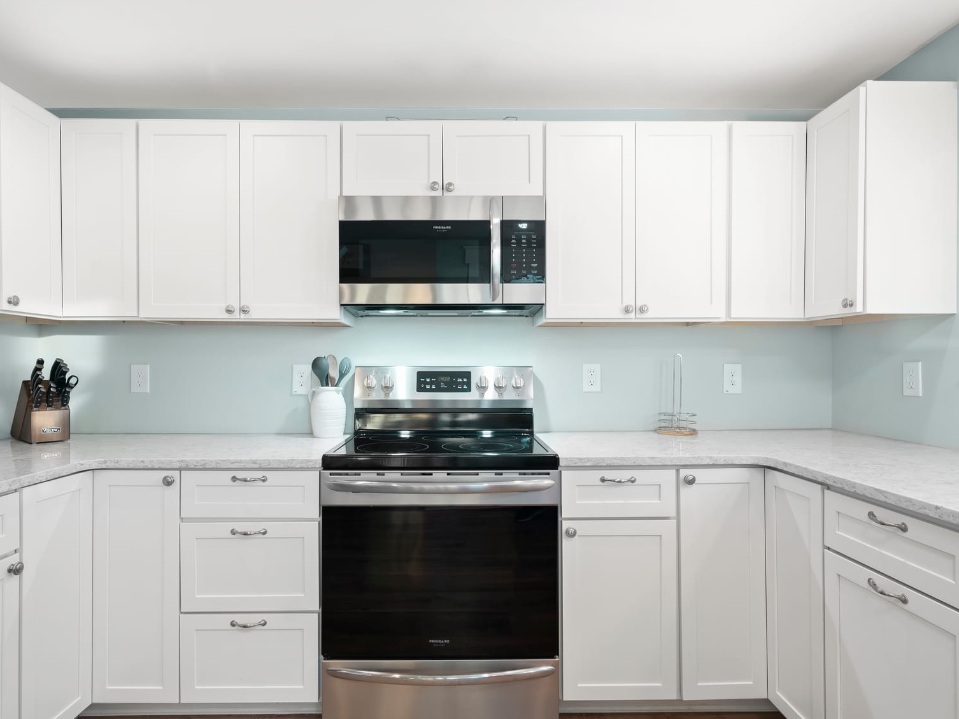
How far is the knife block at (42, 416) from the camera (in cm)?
216.0
